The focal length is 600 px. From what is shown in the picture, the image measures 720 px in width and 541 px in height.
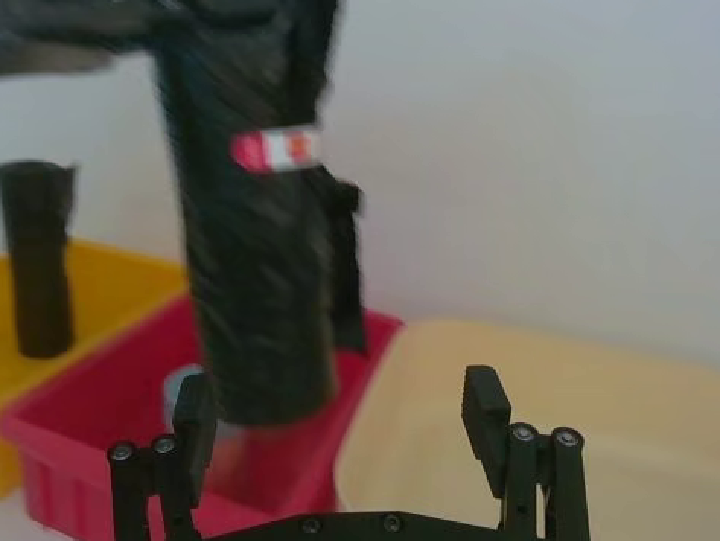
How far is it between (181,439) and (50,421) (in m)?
0.248

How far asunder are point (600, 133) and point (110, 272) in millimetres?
416

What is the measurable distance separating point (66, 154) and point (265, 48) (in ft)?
1.526

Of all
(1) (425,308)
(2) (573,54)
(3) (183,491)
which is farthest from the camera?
(1) (425,308)

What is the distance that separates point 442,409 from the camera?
1.510 ft

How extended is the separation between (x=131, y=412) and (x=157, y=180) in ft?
0.822

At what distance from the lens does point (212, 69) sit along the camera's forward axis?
20.5 cm

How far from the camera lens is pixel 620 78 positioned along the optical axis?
43.0 cm

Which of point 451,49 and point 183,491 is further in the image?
point 451,49

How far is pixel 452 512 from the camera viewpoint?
37.8cm

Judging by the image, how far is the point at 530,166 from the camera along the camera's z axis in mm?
478

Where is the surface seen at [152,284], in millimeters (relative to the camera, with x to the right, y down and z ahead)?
(-178, 12, 503)

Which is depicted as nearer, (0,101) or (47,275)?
(47,275)

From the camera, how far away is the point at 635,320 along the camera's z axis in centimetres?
50.1

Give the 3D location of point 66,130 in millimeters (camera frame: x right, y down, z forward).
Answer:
(-295, -141, 574)

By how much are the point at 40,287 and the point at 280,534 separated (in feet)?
1.355

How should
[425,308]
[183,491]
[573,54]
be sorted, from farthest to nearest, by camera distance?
[425,308]
[573,54]
[183,491]

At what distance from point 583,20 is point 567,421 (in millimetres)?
290

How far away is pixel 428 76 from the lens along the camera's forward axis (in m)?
0.470

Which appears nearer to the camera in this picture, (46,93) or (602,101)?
(602,101)

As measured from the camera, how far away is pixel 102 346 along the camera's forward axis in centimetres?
39.0

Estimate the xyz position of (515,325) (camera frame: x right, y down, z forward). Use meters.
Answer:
(0.134, 0.047, 0.534)

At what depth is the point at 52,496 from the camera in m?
0.319
